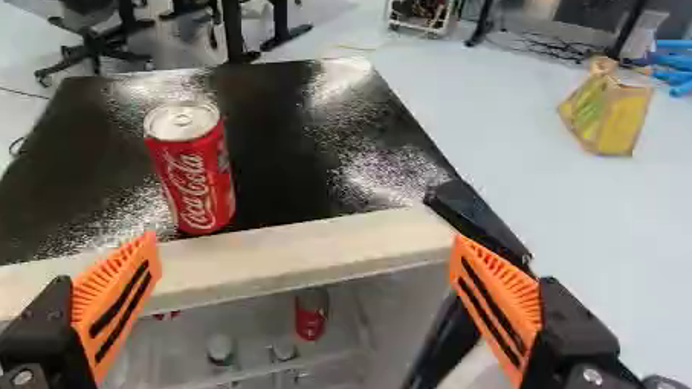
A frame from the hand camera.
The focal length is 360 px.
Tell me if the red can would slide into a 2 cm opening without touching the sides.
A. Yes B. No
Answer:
B
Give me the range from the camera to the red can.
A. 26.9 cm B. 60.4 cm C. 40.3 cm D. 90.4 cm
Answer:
A
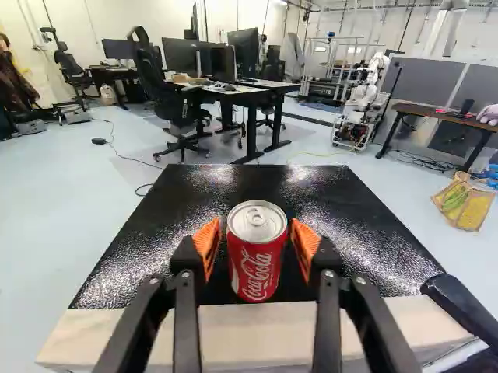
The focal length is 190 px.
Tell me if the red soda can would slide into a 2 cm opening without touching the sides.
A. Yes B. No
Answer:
B
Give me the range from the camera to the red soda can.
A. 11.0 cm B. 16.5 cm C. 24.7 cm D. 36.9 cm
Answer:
B
